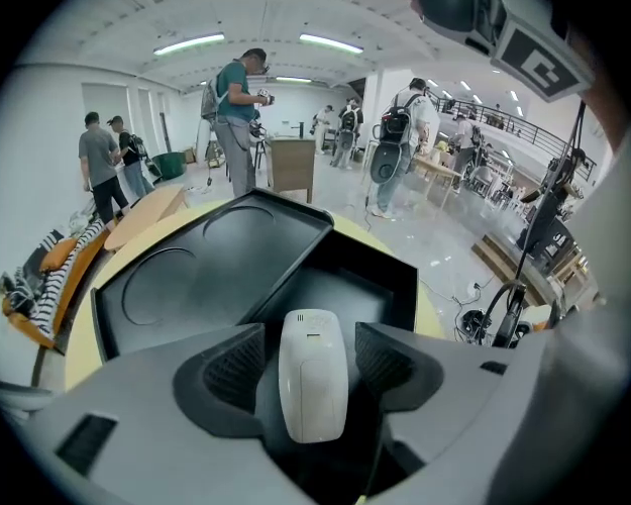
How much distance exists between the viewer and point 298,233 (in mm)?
153

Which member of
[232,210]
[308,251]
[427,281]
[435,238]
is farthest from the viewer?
[435,238]

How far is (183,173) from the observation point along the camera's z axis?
3.217 metres

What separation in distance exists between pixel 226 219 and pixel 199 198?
2717 millimetres

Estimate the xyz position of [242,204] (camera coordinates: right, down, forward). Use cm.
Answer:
(-9.4, -6.2, 18.3)

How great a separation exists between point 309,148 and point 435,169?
149.1 centimetres

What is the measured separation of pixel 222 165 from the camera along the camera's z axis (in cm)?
360.1

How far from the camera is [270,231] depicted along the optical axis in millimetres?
152

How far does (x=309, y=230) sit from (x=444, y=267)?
1.797 meters

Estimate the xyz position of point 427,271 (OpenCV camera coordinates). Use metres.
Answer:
(1.066, 0.180, 1.273)

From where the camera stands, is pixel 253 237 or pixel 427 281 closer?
pixel 253 237

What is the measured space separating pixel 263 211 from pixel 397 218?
2.170 m

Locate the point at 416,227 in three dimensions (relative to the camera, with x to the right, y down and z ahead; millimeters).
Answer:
(1348, -327, 1826)

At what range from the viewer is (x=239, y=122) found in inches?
41.88

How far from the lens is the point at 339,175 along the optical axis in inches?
124.29

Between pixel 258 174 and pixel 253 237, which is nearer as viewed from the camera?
pixel 253 237

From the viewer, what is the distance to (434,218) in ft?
6.896

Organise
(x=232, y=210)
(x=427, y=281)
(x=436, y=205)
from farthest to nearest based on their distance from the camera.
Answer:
(x=436, y=205), (x=427, y=281), (x=232, y=210)

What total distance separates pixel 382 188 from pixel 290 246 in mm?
1963

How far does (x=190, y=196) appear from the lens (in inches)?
82.27

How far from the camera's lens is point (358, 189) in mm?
2602

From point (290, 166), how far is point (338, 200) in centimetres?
89.4

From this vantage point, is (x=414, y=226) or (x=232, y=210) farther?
(x=414, y=226)
